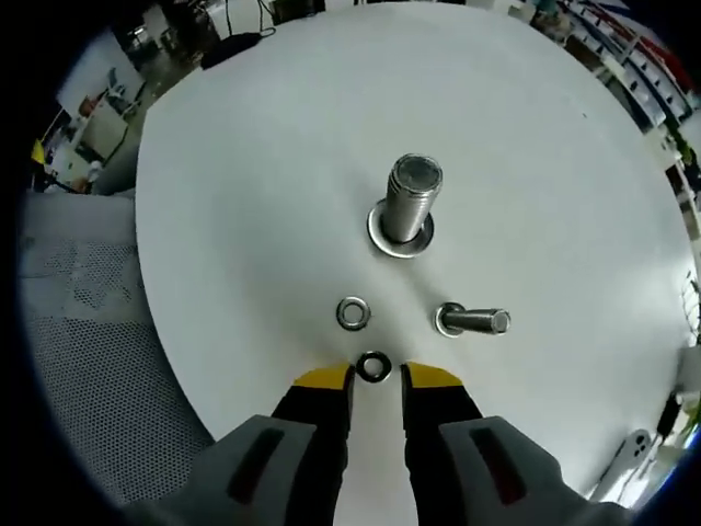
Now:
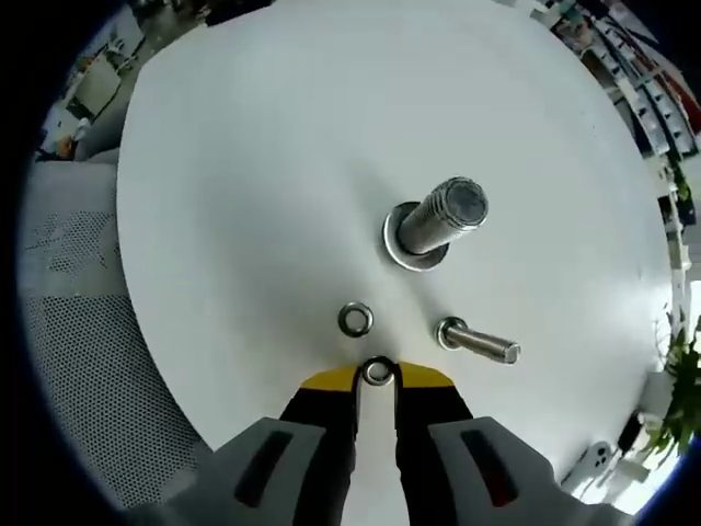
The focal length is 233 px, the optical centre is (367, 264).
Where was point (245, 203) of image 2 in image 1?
[246, 219]
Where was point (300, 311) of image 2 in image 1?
[300, 310]
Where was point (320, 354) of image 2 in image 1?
[321, 350]
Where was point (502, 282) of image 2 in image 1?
[501, 263]
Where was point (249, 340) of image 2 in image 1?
[255, 342]
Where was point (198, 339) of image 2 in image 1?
[210, 345]
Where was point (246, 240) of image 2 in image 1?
[249, 251]
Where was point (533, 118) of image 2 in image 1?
[514, 102]
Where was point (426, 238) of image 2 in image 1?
[399, 219]
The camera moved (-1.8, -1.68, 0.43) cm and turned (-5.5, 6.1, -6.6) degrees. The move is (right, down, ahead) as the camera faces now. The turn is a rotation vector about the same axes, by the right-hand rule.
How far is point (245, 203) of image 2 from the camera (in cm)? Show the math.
In image 1: (246, 219)
Lens distortion: too large to triangulate
Depth by eye ≈ 12.5 cm
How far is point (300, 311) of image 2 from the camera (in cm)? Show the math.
In image 1: (300, 310)
Lens distortion: small
With the camera's turn undone = (300, 310) rotated by (5.5, -6.1, 6.6) degrees = (270, 279)
Disparity in y = 279 - 311 = -32 px
Pixels from centre = 279 - 264 = 15 px
Depth = (focal length * move down - pixels from centre * move ahead) / disparity = (233 * (-1.68) - 15 * 0.43) / (-32) = (-391.44 - 6.45) / (-32) = -397.89 / (-32) = 12.4 cm
